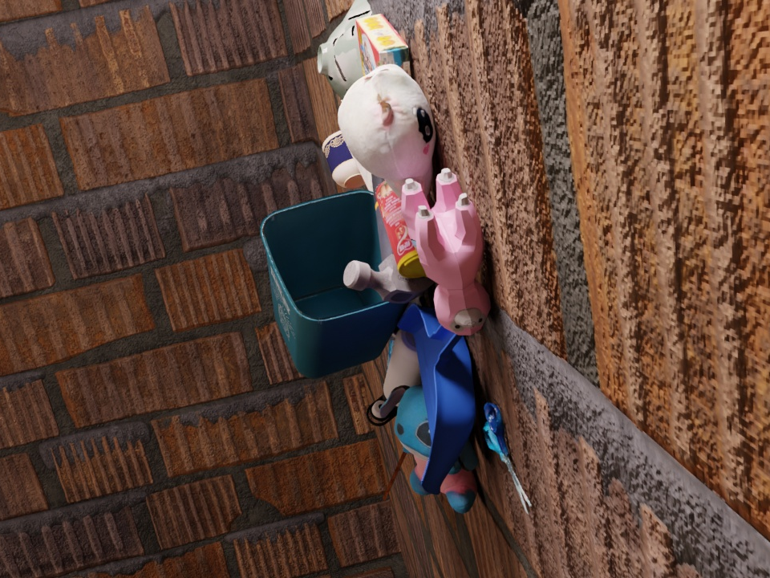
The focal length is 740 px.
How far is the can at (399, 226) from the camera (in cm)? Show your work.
Opposite edges: (381, 182), (413, 278)
Actual size parallel to the image plane ≈ 12.7 cm
Size in pixels = sqrt((413 - 381)^2 + (278 - 182)^2) = 101 px
Depth = focal length * actual size / size in pixels = 740 * 12.7 / 101 = 93.0 cm
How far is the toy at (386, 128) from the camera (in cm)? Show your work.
Opposite edges: (396, 65), (396, 194)
Actual size parallel to the image plane ≈ 14.7 cm
Size in pixels = 194 - 65 = 129 px
Depth = focal length * actual size / size in pixels = 740 * 14.7 / 129 = 84.3 cm
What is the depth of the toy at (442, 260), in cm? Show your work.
Opposite edges: (414, 180), (466, 335)
Actual size parallel to the image plane ≈ 17.0 cm
Size in pixels = sqrt((466 - 414)^2 + (335 - 180)^2) = 163 px
Depth = focal length * actual size / size in pixels = 740 * 17.0 / 163 = 77.2 cm
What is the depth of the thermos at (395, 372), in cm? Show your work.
Opposite edges: (408, 333), (376, 426)
Actual size parallel to the image plane ≈ 15.7 cm
Size in pixels = sqrt((408 - 376)^2 + (426 - 333)^2) = 98 px
Depth = focal length * actual size / size in pixels = 740 * 15.7 / 98 = 118.6 cm
